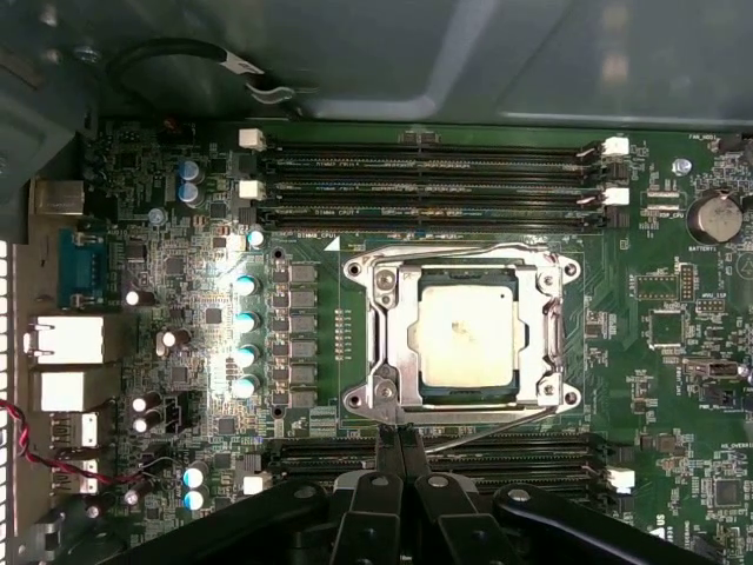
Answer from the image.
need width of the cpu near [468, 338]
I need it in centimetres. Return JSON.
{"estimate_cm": 4.5}
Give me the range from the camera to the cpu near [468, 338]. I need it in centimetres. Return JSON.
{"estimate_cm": 19.6}
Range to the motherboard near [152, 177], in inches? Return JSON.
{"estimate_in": 7.8}
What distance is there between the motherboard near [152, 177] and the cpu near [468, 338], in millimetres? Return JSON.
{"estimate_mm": 150}
